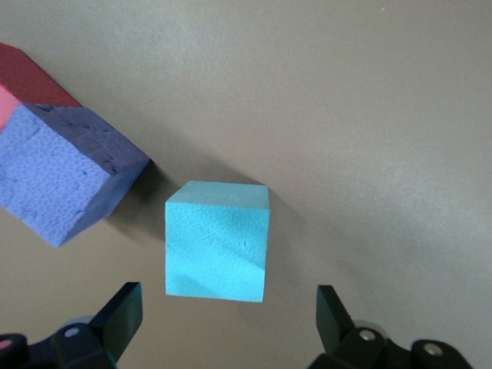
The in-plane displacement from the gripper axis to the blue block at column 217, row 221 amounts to 0.3 in to the left and 1.7 in up.
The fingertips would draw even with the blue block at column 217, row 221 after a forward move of 0.3 in.
